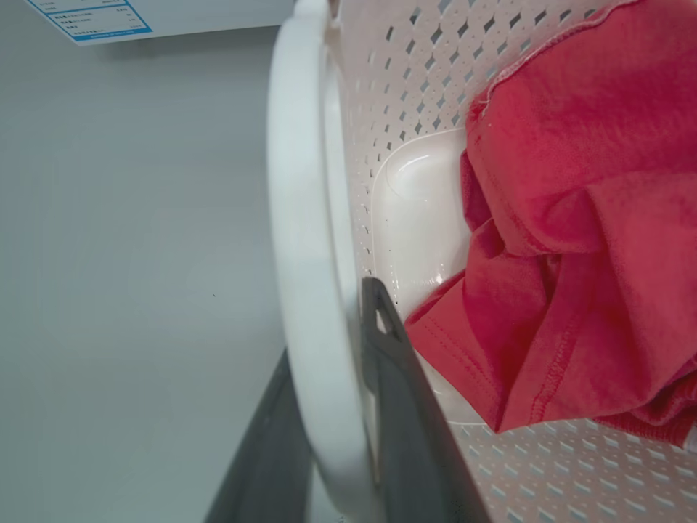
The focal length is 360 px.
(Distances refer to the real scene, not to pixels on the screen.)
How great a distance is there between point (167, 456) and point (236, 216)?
0.140 meters

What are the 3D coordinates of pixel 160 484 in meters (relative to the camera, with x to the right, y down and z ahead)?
(-0.105, 0.124, 0.188)

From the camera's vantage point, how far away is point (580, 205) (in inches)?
4.82

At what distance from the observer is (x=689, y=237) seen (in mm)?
111

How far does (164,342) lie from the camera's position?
0.647 feet

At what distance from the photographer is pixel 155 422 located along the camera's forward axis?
192 millimetres

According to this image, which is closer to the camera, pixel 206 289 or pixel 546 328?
pixel 546 328

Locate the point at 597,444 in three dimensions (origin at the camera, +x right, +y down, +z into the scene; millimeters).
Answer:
(107, 78, 145)

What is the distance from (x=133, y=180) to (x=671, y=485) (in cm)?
29.2

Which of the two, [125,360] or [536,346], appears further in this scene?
[125,360]

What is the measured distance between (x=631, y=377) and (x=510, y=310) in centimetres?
4.6

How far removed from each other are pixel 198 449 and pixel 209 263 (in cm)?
10.4

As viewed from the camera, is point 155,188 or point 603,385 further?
point 155,188

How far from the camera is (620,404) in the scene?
0.406ft

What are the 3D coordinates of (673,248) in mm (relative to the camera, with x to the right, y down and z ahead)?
(105, -4, 111)

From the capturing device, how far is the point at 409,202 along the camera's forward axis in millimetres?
184

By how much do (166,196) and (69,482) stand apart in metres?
0.172

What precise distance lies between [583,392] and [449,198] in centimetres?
10.2

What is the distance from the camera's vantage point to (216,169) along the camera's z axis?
20.7 centimetres

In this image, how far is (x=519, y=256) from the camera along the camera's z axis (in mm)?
137

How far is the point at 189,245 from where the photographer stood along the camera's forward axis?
0.203m
